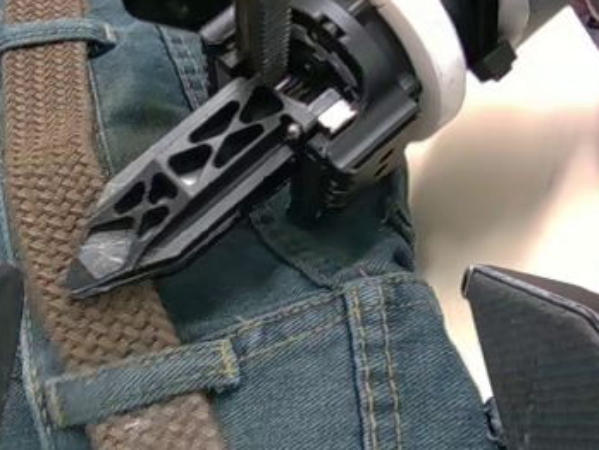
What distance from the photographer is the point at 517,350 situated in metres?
0.09

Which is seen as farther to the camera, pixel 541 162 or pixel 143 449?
pixel 541 162

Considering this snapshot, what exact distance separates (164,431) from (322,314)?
0.202ft

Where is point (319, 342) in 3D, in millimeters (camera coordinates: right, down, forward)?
(6, 35, 207)

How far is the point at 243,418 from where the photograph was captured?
192 millimetres

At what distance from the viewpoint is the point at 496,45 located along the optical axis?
214 mm

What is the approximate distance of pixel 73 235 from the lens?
19.4 centimetres

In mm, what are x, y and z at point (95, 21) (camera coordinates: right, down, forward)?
(-76, -76, 249)

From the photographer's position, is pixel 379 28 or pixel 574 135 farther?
pixel 574 135

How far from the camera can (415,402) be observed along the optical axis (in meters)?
0.20

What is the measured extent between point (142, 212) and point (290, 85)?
0.183ft

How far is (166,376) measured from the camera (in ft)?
0.60

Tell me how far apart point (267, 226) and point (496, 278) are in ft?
0.44

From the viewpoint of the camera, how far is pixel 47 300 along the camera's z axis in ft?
0.60

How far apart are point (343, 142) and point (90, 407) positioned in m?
0.10

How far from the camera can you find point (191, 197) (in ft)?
0.59

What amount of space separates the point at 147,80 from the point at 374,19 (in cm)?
9.5

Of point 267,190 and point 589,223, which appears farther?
point 589,223

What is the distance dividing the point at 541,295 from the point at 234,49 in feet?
0.42

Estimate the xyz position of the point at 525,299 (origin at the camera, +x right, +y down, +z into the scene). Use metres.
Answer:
(0.028, 0.009, 0.087)

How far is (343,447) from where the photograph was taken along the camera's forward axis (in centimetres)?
19.2
